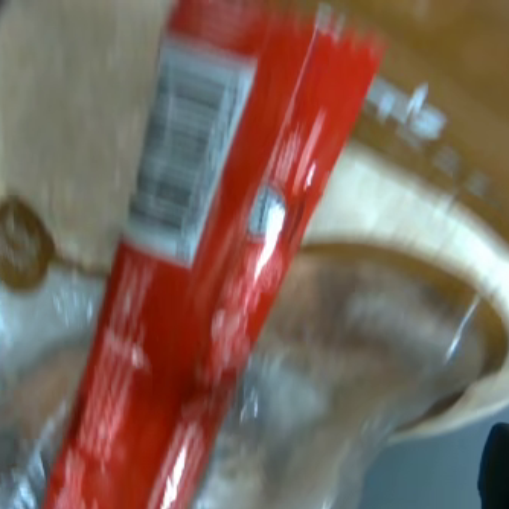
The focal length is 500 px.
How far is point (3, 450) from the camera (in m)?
0.113
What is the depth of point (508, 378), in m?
0.103
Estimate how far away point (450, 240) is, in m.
0.092
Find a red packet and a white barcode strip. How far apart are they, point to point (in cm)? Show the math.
Red packet: pixel (264, 69), depth ~ 7.7 cm
White barcode strip: pixel (203, 78), depth ~ 8.0 cm
Difference in the image plane ~ 1.0 cm
Depth difference = 8.0 - 7.7 = 0.3 cm
Total distance = sqrt(difference in the image plane**2 + depth difference**2) = sqrt(1.0**2 + 0.3**2) = 1.0 cm
